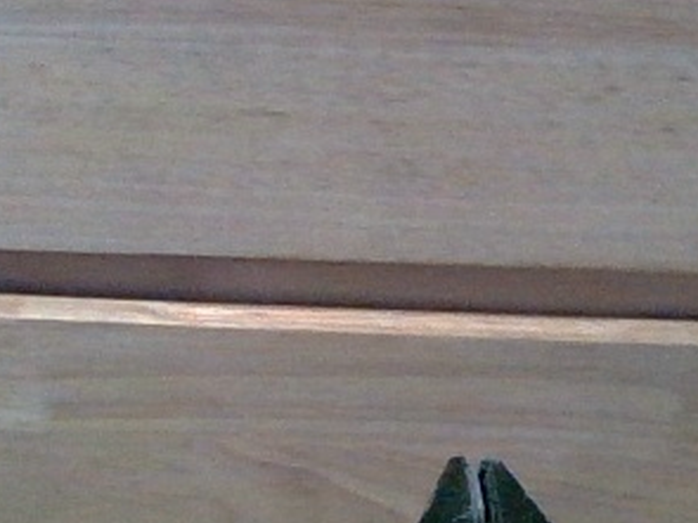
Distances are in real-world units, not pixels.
The vector from the spot at (x=50, y=143) to the spot at (x=367, y=370) has a length of 141 millimetres.
The vector from the spot at (x=72, y=308) to the spot at (x=162, y=192) has a length of 69 millimetres.
The vector from the spot at (x=585, y=308) to the spot at (x=441, y=86) has a length of 108 millimetres.
Subtracting the depth of the spot at (x=441, y=86) from that of the spot at (x=585, y=308) gives 52 millimetres.
The estimated depth of the spot at (x=367, y=370) from the camera is 363 millimetres.
The spot at (x=50, y=143) has a depth from the camera of 326 millimetres.
Measured from the camera, the spot at (x=72, y=308) is 367 millimetres away.
As far as I can tell, the spot at (x=162, y=192) is 332 millimetres from the camera.
